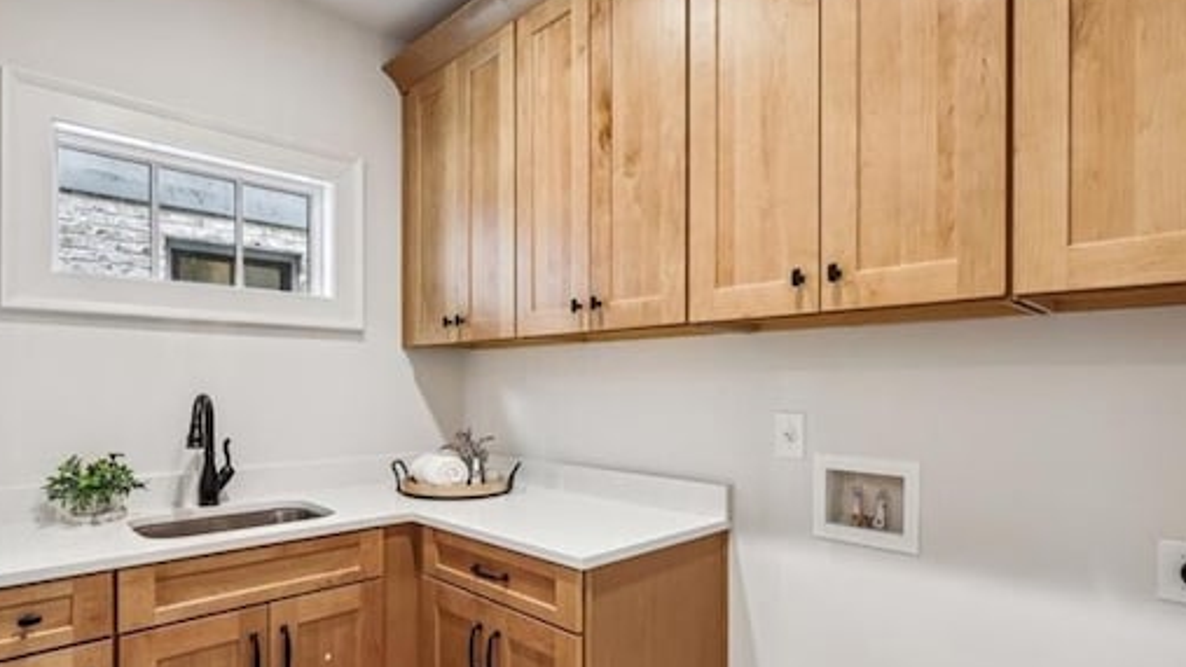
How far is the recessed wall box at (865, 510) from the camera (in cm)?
164.7
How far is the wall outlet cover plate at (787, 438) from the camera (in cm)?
178.8
